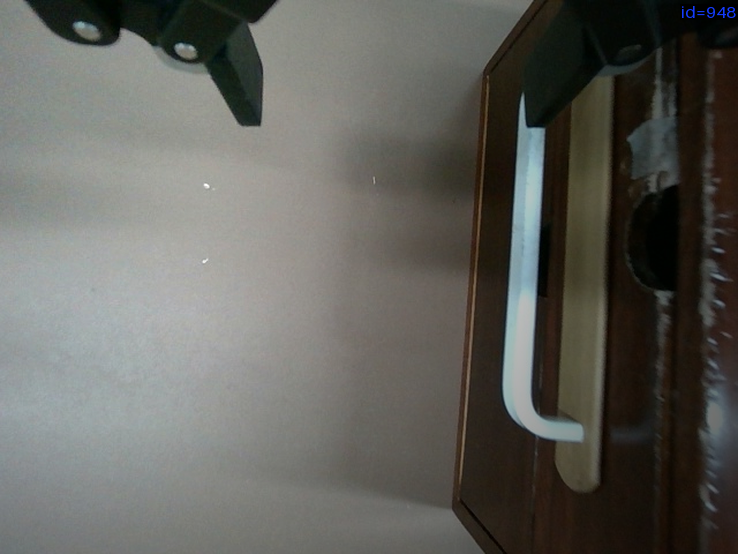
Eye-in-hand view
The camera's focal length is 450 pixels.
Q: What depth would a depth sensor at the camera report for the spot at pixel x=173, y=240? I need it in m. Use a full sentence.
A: The depth of the spot at pixel x=173, y=240 is 0.316 m.
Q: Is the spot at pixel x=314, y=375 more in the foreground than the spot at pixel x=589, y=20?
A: No
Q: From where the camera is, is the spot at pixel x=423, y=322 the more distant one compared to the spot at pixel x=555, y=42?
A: Yes
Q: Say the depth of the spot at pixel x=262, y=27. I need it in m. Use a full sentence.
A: From the lens, the spot at pixel x=262, y=27 is about 0.341 m away.
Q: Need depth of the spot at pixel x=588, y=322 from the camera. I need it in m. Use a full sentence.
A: The camera is separated from the spot at pixel x=588, y=322 by 0.191 m.
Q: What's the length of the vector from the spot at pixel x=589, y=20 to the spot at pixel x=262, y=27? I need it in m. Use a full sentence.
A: Measured in 3D, the distance from the spot at pixel x=589, y=20 to the spot at pixel x=262, y=27 is 0.315 m.
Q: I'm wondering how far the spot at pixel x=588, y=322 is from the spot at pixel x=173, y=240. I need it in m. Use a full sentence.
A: The segment joining the spot at pixel x=173, y=240 and the spot at pixel x=588, y=322 has a length of 0.268 m.
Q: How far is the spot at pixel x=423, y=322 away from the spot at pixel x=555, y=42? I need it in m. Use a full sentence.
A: The actual distance between the spot at pixel x=423, y=322 and the spot at pixel x=555, y=42 is close to 0.236 m.
